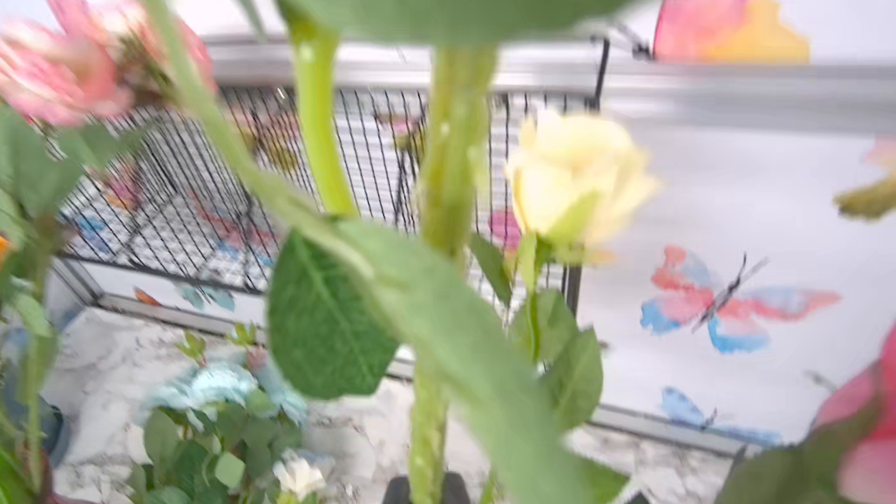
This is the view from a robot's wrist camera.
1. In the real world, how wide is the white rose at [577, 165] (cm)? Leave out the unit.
6
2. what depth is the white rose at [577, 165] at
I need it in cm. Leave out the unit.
19
